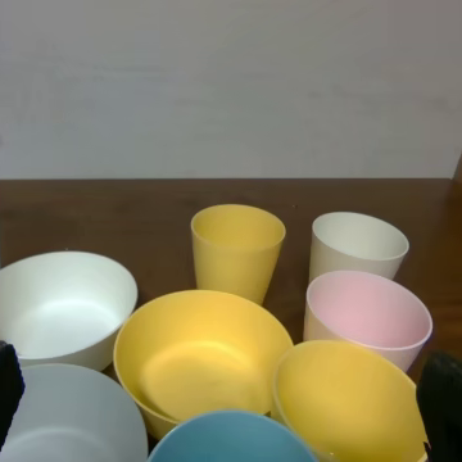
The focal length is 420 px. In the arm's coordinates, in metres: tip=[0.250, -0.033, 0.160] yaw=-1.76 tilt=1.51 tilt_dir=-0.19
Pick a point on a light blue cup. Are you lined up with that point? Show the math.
Light blue cup: at (226, 435)
Where the gripper would land if lowered vertically: below the picture
Gap right in the picture ≈ 0.008 m
Gap up in the picture ≈ 0.059 m
Picture right, in the arm's axes = (cos(yaw), sin(yaw)) = (cos(-1.76), sin(-1.76)) = (-0.188, -0.982)
Picture up, in the arm's axes = (-sin(yaw), cos(yaw)) = (0.982, -0.188)
Move = gap right × picture right + gap up × picture up = 0.008 × (-0.188, -0.982) + 0.059 × (0.982, -0.188) = (0.056, -0.019) m
New position = tip + move = (0.250, -0.033) + (0.056, -0.019) = (0.306, -0.052) m
Distance to move = √(0.056² + (-0.019)²) = 0.059 m
Lined up (within 0.02 m)? 0.059 ≥ 0.02, so no
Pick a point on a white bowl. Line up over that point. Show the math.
White bowl: at (53, 306)
Where the gripper would land if lowered vertically: below the picture
Gap right in the picture ≈ -0.134 m
Gap up in the picture ≈ 0.216 m
Picture right, in the arm's axes = (cos(yaw), sin(yaw)) = (cos(-1.76), sin(-1.76)) = (-0.188, -0.982)
Picture up, in the arm's axes = (-sin(yaw), cos(yaw)) = (0.982, -0.188)
Move = gap right × picture right + gap up × picture up = -0.134 × (-0.188, -0.982) + 0.216 × (0.982, -0.188) = (0.237, 0.091) m
New position = tip + move = (0.250, -0.033) + (0.237, 0.091) = (0.487, 0.058) m
Distance to move = √(0.237² + 0.091²) = 0.254 m
Lined up before the move (within 0.02 m)? 0.254 ≥ 0.02, so no
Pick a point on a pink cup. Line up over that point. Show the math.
Pink cup: at (366, 312)
Where the gripper would land if lowered vertically: below the picture
Gap right in the picture ≈ 0.115 m
Gap up in the picture ≈ 0.175 m
Picture right, in the arm's axes = (cos(yaw), sin(yaw)) = (cos(-1.76), sin(-1.76)) = (-0.188, -0.982)
Picture up, in the arm's axes = (-sin(yaw), cos(yaw)) = (0.982, -0.188)
Move = gap right × picture right + gap up × picture up = 0.115 × (-0.188, -0.982) + 0.175 × (0.982, -0.188) = (0.150, -0.146) m
New position = tip + move = (0.250, -0.033) + (0.150, -0.146) = (0.400, -0.179) m
Distance to move = √(0.150² + (-0.146)²) = 0.209 m
Lined up before the move (within 0.02 m)? 0.209 ≥ 0.02, so no
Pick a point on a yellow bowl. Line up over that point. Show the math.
Yellow bowl: at (200, 345)
Where the gripper would land if lowered vertically: below the picture
Gap right in the picture ≈ -0.007 m
Gap up in the picture ≈ 0.183 m
Picture right, in the arm's axes = (cos(yaw), sin(yaw)) = (cos(-1.76), sin(-1.76)) = (-0.188, -0.982)
Picture up, in the arm's axes = (-sin(yaw), cos(yaw)) = (0.982, -0.188)
Move = gap right × picture right + gap up × picture up = -0.007 × (-0.188, -0.982) + 0.183 × (0.982, -0.188) = (0.181, -0.028) m
New position = tip + move = (0.250, -0.033) + (0.181, -0.028) = (0.431, -0.061) m
Distance to move = √(0.181² + (-0.028)²) = 0.183 m
Lined up before the move (within 0.02 m)? 0.183 ≥ 0.02, so no
